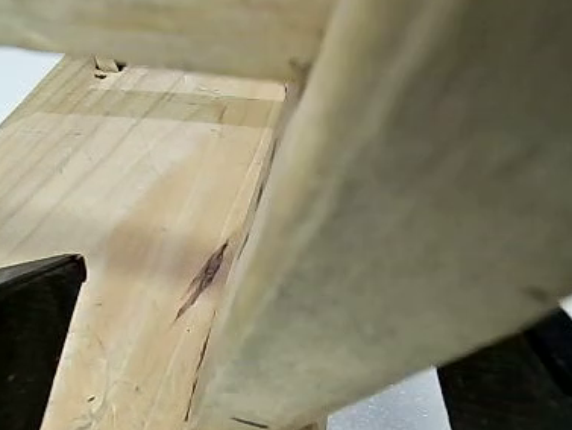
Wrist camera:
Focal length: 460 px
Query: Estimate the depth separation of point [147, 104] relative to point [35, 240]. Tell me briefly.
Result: It's 7 cm farther away.
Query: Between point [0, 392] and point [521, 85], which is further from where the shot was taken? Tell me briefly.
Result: That's point [0, 392].
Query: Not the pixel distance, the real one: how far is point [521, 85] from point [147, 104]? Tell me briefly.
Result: The distance is about 21 cm.
